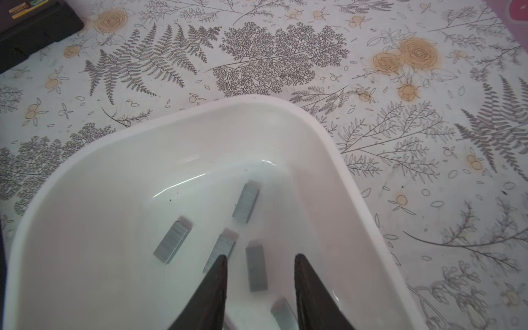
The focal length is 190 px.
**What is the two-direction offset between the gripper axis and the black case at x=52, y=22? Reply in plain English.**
To line the gripper up with the black case at x=52, y=22 in its own frame, it should move 9.0 in to the left and 4.9 in up.

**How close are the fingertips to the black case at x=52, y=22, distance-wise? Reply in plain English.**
The distance from the fingertips to the black case at x=52, y=22 is 12.7 in.

